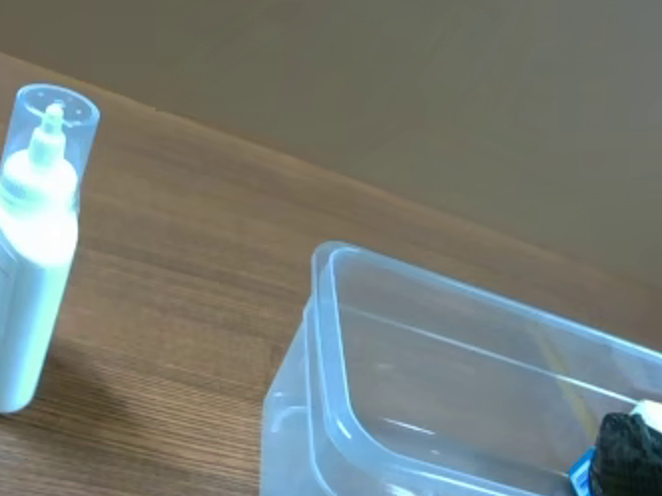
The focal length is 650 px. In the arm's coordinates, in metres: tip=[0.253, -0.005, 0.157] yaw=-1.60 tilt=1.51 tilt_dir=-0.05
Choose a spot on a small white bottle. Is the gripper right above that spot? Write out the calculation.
Small white bottle: pixel (20, 283)
Where the gripper would land: below the image
Gap right in the image ≈ -0.066 m
Gap up in the image ≈ 0.130 m
Image right, in the arm's axes = (cos(yaw), sin(yaw)) = (cos(-1.60), sin(-1.60)) = (-0.029, -1.000)
Image up, in the arm's axes = (-sin(yaw), cos(yaw)) = (1.000, -0.029)
Move = gap right * image right + gap up * image up = -0.066 * (-0.029, -1.000) + 0.130 * (1.000, -0.029) = (0.132, 0.062) m
New position = tip + move = (0.253, -0.005) + (0.132, 0.062) = (0.385, 0.057) m
Length of the move = sqrt(0.132^2 + 0.062^2) = 0.146 m
Lined up (within 0.02 m)? 0.146 >= 0.02, so no
